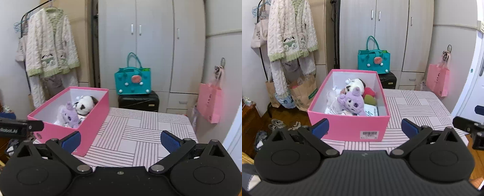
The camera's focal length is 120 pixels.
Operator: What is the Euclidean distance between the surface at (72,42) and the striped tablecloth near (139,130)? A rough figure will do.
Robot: It comes to 108cm.
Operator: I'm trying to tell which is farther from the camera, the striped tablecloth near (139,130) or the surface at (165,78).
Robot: I think the surface at (165,78).
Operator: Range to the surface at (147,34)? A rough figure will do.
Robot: It's roughly 102cm from the lens.
